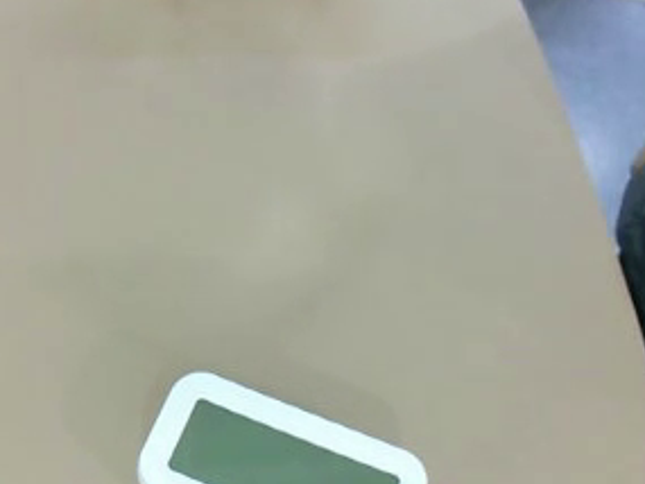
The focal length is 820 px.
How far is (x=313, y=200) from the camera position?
53.3 centimetres

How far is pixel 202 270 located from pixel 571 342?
0.775 ft

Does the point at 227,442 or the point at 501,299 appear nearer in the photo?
the point at 227,442

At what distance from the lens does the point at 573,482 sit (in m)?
0.455

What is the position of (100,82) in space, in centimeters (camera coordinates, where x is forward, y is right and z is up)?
(56.0, -15.4, 11.4)

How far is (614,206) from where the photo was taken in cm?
184.0

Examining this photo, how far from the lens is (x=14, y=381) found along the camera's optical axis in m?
0.432

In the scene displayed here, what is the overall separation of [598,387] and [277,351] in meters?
0.203

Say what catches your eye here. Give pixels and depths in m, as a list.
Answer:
- bare clock (286, 482): 0.382 m
- tabletop (84, 200): 0.505 m

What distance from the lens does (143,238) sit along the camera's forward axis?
0.496 metres

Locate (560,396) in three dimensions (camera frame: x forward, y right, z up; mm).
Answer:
(485, 147, -93)

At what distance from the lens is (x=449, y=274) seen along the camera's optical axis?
20.45 inches

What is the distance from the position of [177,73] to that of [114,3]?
0.091m

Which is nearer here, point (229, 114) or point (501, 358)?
point (501, 358)

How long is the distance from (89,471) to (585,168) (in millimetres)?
407

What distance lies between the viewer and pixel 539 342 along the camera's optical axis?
0.503 m

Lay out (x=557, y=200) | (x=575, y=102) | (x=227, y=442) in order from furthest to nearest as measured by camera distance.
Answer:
(x=575, y=102)
(x=557, y=200)
(x=227, y=442)

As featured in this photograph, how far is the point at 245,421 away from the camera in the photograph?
1.298 ft
